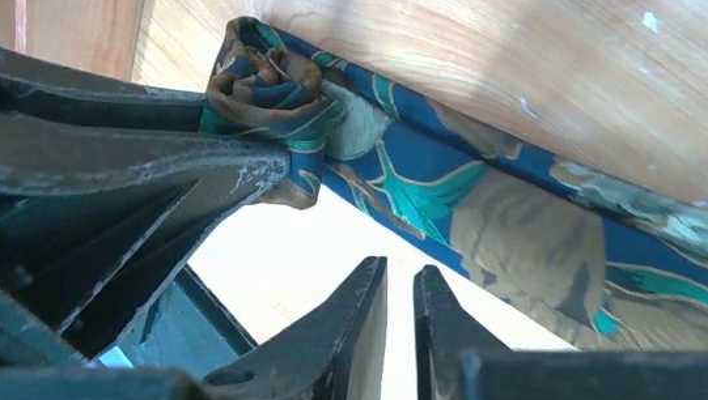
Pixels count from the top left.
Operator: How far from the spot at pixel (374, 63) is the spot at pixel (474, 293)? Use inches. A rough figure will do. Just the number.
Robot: 3
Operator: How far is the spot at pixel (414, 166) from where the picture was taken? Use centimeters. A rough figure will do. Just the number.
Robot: 17
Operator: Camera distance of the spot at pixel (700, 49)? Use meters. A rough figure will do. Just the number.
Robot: 0.12
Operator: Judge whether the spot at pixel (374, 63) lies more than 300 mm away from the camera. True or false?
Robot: false
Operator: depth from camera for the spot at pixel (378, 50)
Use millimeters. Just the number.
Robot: 185
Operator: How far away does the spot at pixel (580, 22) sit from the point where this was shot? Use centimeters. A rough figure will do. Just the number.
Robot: 14
